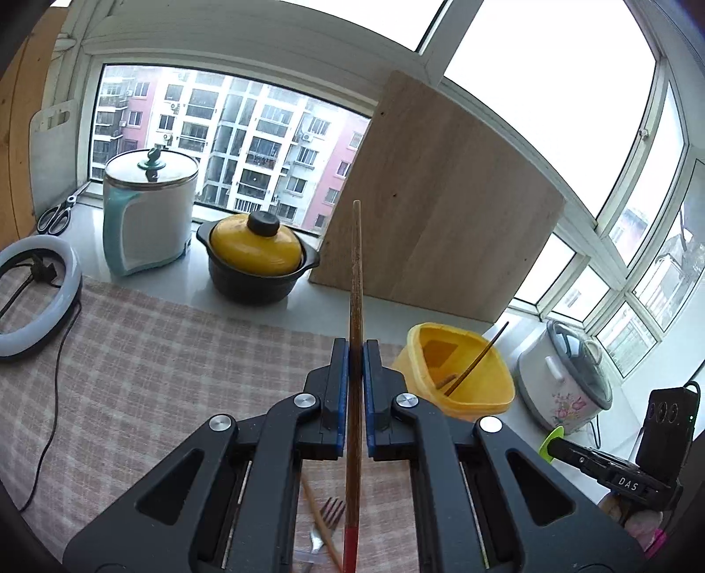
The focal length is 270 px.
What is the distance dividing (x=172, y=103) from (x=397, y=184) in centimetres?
48.0

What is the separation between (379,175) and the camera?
432mm

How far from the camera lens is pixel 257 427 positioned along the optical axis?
2.76 inches

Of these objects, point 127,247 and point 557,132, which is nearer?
point 127,247

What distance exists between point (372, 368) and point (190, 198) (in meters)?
0.404

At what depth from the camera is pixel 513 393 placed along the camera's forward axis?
0.849ft

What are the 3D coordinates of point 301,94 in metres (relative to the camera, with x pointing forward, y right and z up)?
(0.419, -0.098, 0.343)

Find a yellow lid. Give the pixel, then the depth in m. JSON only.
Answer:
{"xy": [258, 260], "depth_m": 0.358}

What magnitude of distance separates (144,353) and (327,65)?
49.0cm

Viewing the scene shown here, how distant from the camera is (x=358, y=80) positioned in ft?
1.175

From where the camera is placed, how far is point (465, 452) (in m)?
0.063

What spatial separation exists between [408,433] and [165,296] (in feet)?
1.292

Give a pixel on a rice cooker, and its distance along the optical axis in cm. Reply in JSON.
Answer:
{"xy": [564, 388], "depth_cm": 38.1}

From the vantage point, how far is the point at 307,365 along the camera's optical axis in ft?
1.173

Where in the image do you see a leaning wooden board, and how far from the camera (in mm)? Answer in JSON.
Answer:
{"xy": [441, 211], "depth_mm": 489}

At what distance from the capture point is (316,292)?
497mm

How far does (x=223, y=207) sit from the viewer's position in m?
0.533

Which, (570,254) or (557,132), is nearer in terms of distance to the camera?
(557,132)

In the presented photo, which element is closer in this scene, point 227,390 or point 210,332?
point 227,390

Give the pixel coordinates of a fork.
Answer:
(328,516)

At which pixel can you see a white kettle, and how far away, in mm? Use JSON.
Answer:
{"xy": [150, 211], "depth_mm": 288}

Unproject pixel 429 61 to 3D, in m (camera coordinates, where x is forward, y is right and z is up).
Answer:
(0.349, 0.132, 0.378)

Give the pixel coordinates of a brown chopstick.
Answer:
[356, 273]
